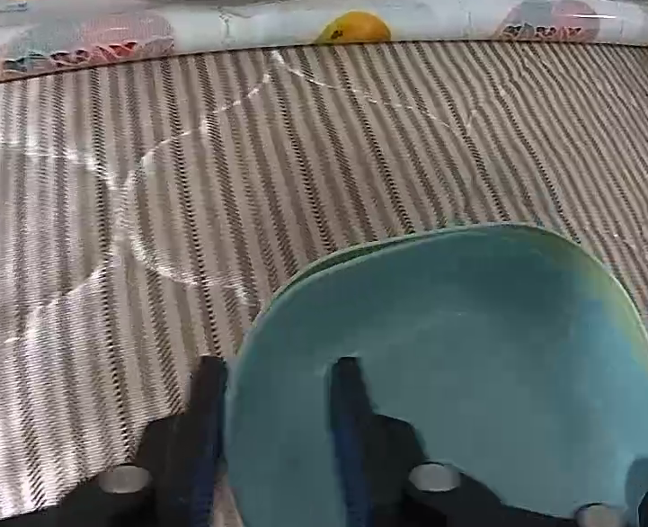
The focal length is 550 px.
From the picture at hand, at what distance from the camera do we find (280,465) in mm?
137

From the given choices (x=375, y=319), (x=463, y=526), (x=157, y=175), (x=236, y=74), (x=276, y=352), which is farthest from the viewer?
(x=236, y=74)

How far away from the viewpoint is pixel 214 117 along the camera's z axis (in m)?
0.218

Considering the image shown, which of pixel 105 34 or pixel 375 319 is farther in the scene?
pixel 105 34

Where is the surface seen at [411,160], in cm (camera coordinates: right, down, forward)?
(3.7, -4.3, 22.8)

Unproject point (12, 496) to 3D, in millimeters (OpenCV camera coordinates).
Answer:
(-94, 73, 139)

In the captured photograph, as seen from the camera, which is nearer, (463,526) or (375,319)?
(463,526)

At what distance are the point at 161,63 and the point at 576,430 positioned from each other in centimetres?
22.4

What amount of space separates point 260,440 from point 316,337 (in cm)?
3.5

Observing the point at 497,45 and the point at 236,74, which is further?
the point at 497,45

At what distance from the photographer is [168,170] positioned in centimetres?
20.2

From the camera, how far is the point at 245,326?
18.2 centimetres

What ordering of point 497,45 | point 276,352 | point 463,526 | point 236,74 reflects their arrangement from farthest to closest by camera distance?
1. point 497,45
2. point 236,74
3. point 276,352
4. point 463,526

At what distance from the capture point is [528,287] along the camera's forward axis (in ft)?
0.587

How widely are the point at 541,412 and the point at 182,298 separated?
12.9cm

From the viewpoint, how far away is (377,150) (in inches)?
8.94

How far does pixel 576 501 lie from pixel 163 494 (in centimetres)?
14.8

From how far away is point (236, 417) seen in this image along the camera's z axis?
132mm

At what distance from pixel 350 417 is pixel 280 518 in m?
0.047

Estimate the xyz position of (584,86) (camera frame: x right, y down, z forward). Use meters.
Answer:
(0.153, -0.099, 0.283)

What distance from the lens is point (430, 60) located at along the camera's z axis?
0.860 feet

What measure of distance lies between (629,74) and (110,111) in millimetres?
309

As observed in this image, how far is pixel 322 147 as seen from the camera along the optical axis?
0.727ft
